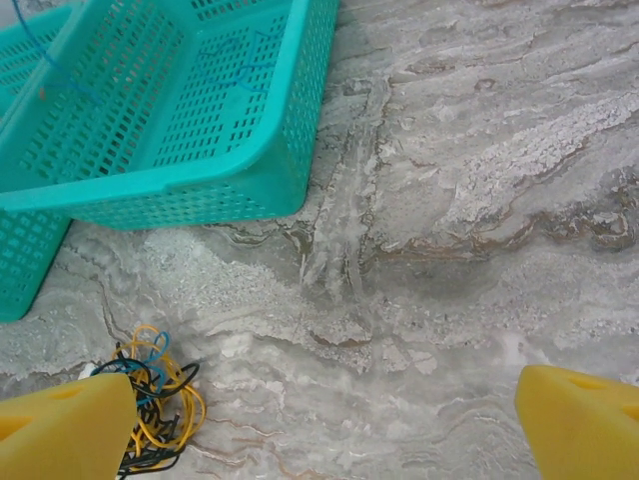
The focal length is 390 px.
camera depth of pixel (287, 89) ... 20.0 cm
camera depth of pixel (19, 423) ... 7.1 cm
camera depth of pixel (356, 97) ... 33.2 cm
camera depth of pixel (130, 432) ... 9.3 cm
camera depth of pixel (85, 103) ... 36.1 cm
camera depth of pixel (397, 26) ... 35.6 cm
